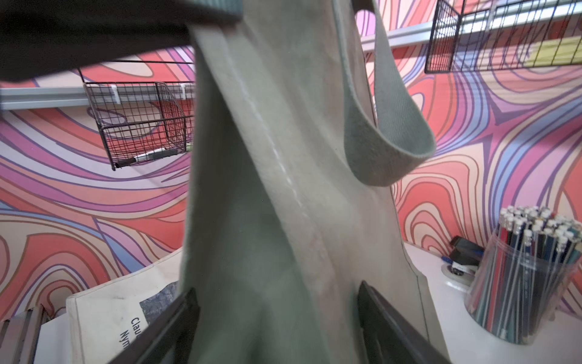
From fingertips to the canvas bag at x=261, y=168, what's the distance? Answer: 61 mm
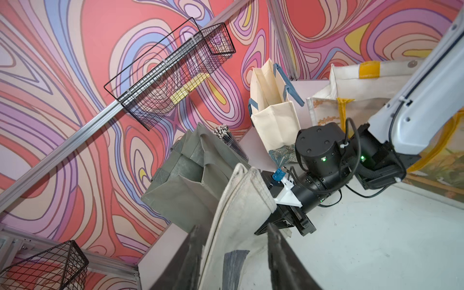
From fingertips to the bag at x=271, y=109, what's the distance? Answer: 399 mm
